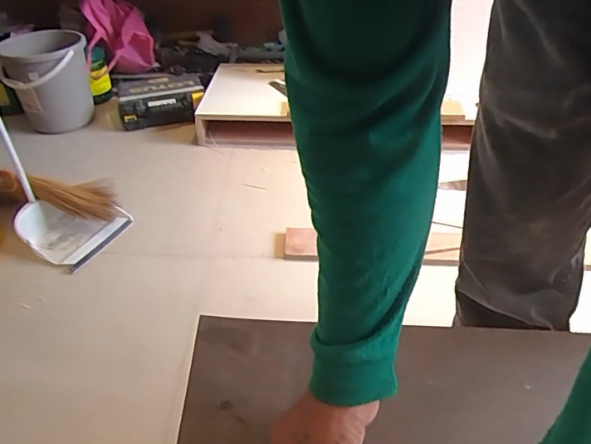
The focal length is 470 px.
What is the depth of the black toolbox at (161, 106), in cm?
181.0
